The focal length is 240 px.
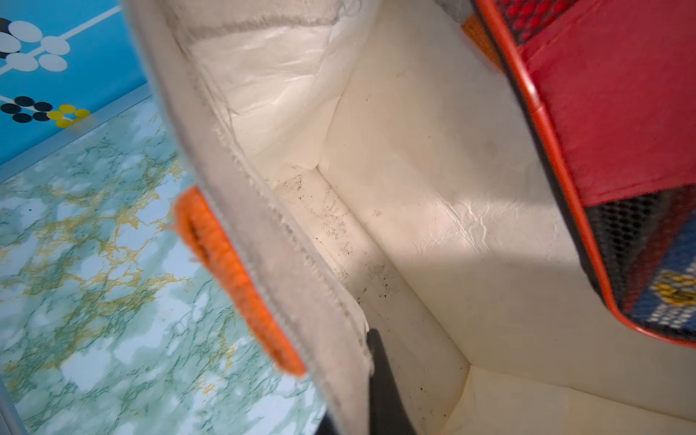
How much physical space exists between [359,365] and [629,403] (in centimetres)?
27.0

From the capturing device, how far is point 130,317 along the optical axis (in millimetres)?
276

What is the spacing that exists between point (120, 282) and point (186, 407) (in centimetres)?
15.3

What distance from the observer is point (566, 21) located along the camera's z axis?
0.065 m

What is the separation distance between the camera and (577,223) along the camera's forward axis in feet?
0.285

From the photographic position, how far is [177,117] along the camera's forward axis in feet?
0.209

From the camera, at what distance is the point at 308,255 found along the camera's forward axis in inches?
3.05

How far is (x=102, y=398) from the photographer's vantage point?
0.852ft

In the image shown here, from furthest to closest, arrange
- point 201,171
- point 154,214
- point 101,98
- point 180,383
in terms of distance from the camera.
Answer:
point 101,98, point 154,214, point 180,383, point 201,171

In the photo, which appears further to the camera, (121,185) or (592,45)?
(121,185)

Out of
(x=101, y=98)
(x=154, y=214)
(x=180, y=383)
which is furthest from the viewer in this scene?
(x=101, y=98)

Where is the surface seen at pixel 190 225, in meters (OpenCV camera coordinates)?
(-0.046, 0.005, 0.067)

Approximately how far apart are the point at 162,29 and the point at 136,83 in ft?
1.262

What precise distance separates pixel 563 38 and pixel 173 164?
38.0 cm

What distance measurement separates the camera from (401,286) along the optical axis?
30.8cm

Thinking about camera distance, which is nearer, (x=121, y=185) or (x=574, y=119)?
(x=574, y=119)

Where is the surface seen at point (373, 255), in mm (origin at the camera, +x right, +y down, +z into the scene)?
(21, 58, 310)

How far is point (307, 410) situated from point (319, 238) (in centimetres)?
18.2

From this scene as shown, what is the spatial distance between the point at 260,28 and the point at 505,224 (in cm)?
20.7

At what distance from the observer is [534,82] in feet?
0.243

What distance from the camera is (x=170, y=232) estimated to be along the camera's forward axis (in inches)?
11.63

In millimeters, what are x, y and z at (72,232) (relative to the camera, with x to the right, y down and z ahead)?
(-336, 29, 287)
